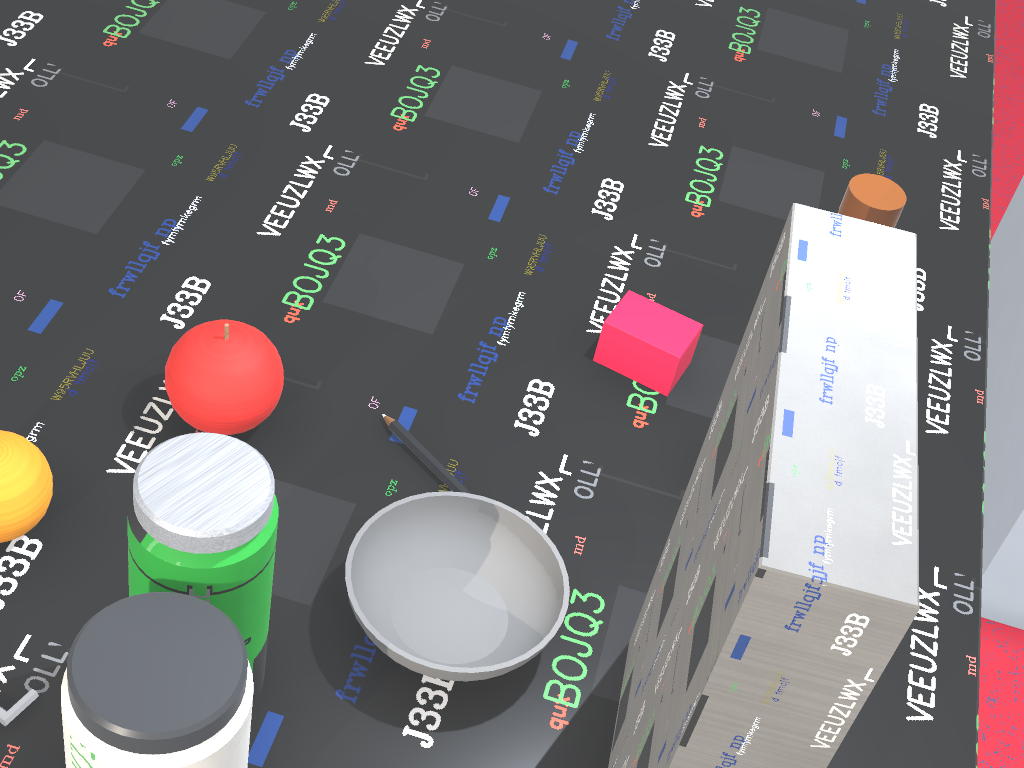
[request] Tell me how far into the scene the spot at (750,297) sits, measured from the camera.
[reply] I'd estimate 41.5 in.
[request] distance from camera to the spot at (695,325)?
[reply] The spot at (695,325) sits about 38.1 in away.
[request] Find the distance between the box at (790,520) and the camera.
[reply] Close to 19.1 in.
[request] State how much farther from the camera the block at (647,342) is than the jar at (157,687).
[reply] 13.5 in farther.
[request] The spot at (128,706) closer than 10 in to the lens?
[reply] no
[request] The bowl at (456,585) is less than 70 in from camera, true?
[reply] yes
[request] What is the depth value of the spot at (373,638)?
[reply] Its depth is about 29.9 in.
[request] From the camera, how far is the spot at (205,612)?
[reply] About 25.1 in.
